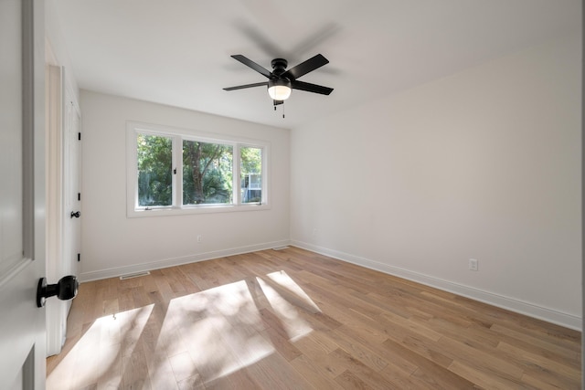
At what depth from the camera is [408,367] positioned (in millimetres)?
1678

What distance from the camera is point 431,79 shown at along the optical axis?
9.61 ft

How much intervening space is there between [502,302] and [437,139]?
186 centimetres

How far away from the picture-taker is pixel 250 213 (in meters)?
4.68

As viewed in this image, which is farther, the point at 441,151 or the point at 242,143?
the point at 242,143

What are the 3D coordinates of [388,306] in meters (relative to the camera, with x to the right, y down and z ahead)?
(0.98, 1.14, 2.52)

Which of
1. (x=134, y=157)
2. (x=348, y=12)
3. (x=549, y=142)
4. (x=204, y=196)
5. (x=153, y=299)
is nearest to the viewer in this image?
(x=348, y=12)

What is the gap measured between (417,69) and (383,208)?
1.78m

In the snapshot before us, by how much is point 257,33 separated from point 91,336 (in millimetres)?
2833

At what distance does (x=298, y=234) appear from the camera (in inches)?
198

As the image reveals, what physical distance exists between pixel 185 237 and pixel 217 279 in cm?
108

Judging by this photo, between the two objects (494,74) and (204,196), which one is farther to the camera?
(204,196)

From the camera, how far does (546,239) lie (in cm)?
226

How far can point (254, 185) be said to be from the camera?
16.0 feet

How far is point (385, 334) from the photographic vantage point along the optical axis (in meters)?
2.04

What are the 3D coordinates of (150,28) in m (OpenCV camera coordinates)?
(-1.16, -1.35, 2.01)

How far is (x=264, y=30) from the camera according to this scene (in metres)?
2.03

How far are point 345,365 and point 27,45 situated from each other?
6.93 ft

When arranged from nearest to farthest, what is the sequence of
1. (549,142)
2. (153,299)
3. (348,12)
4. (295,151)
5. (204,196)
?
(348,12) → (549,142) → (153,299) → (204,196) → (295,151)

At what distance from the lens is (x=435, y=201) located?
2.98 meters

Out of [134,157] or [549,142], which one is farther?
[134,157]

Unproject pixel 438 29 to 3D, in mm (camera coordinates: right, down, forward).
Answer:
(1188, -1348, 2014)

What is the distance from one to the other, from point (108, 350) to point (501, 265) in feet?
11.8
